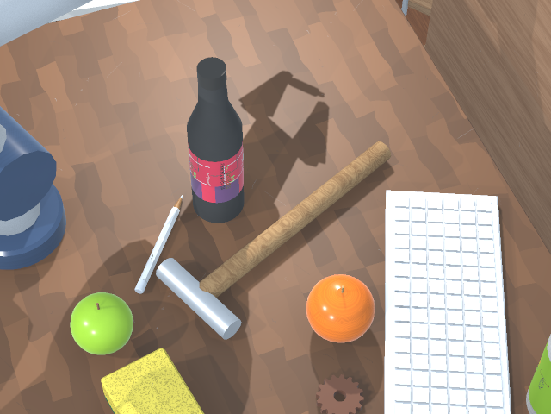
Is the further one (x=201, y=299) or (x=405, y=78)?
(x=405, y=78)

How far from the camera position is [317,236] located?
4.411 ft

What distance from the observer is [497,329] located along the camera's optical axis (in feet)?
4.122

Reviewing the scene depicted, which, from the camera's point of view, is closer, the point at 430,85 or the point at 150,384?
the point at 150,384

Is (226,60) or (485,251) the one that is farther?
(226,60)

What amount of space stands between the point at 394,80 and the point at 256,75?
0.574 feet

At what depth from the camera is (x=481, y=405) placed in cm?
120.4

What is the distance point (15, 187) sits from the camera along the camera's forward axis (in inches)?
47.88

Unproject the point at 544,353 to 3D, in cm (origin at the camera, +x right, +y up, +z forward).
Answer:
(26.4, -14.3, 114.7)

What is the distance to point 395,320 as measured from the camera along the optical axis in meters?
1.262

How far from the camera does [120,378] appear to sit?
3.912 ft

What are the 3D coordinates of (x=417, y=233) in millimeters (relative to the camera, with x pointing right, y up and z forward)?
(161, -30, 1328)

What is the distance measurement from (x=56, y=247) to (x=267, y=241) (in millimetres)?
240

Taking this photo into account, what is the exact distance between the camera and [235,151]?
1.262 m

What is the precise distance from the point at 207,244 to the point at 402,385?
0.920 ft

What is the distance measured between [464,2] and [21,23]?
0.800 metres

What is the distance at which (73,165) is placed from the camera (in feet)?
4.598
